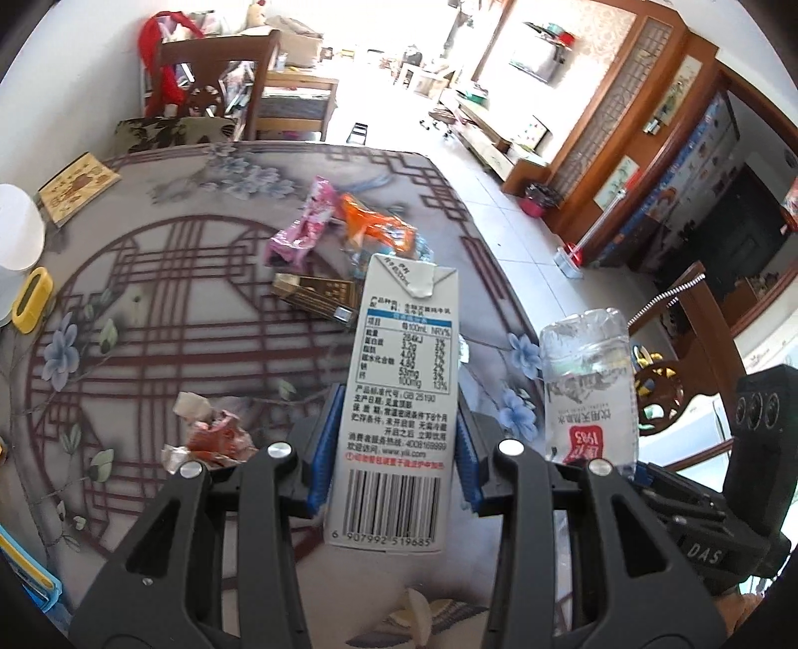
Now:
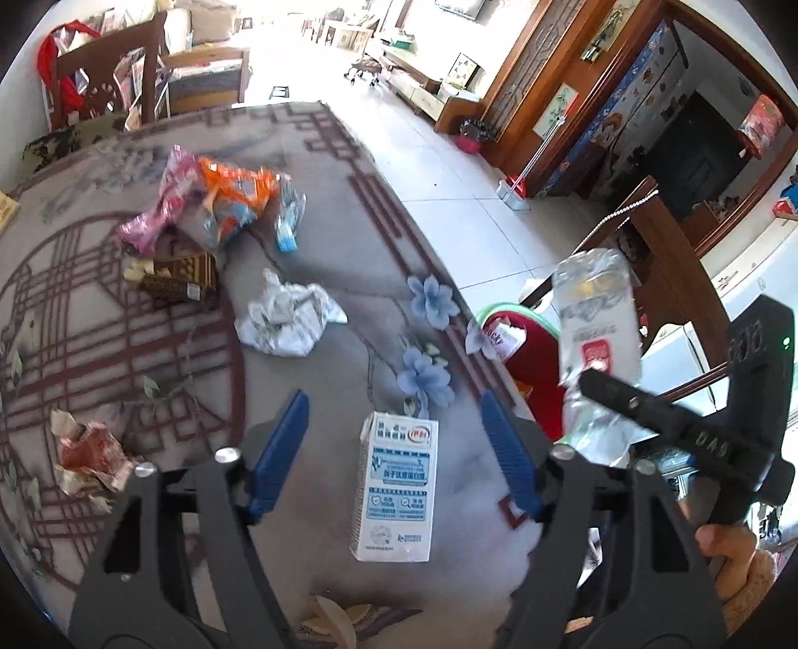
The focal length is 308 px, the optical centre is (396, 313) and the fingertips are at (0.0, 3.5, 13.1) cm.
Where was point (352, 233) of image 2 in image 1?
[465, 288]
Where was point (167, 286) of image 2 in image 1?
[317, 304]
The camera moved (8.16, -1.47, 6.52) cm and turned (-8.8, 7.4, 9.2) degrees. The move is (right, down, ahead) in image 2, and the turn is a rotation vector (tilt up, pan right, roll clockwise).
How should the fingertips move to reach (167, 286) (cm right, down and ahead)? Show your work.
In image 1: (317, 304)
Lens distortion: too large to triangulate
Depth: about 21.7 cm
Right of the camera: about -20.4 cm
Down from the camera: about -2.4 cm
From the fingertips = (right, down, depth) - fingertips = (-20.4, -2.4, 21.7) - (0.0, 3.5, 13.1) = (-20.4, -5.9, 8.6) cm
Between the fingers? no
